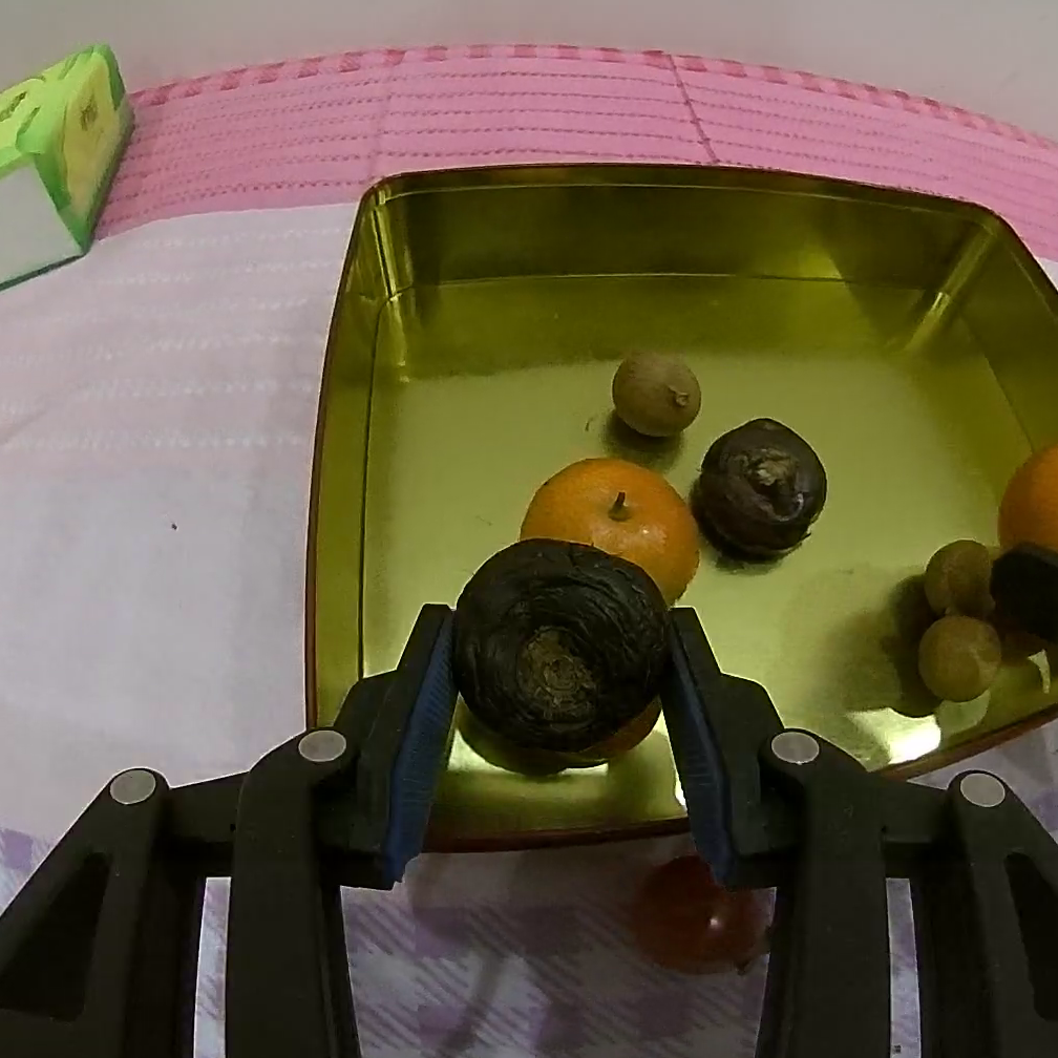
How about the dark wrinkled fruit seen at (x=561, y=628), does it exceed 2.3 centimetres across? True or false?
true

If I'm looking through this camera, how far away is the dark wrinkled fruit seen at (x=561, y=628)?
10.4 centimetres

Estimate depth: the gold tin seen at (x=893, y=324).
22.4 centimetres

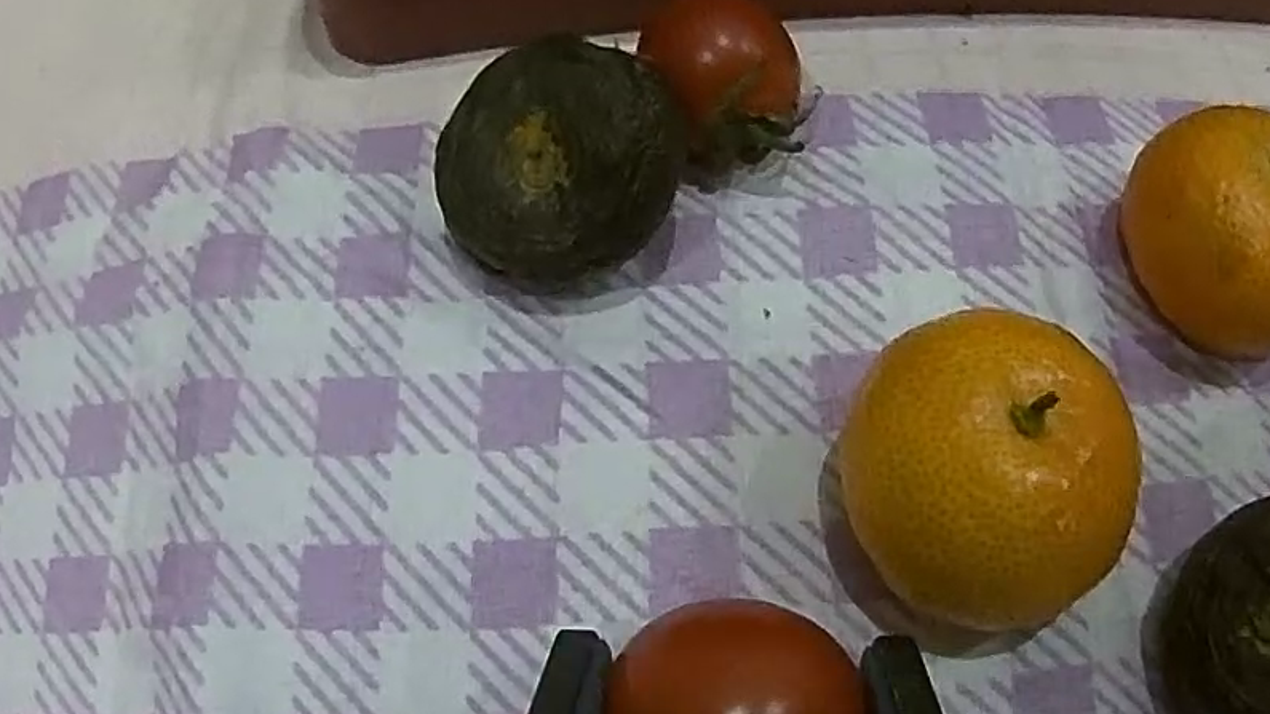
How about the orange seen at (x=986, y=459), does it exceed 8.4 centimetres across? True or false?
false

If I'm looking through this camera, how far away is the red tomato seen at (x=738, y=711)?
10.2 centimetres

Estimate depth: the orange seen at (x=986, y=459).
11.3 centimetres

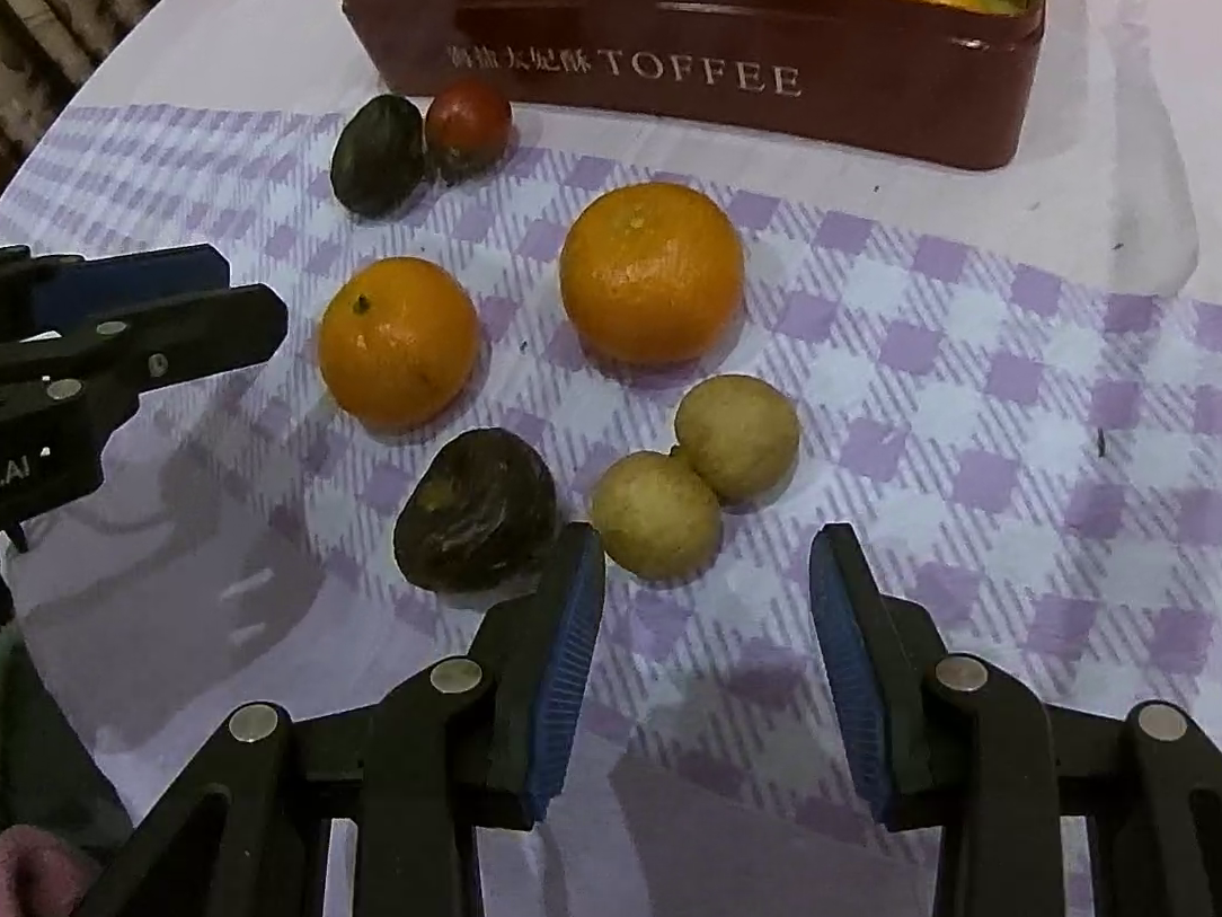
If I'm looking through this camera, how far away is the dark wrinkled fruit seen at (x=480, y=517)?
12.6 centimetres

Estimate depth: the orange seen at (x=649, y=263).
14.3 centimetres

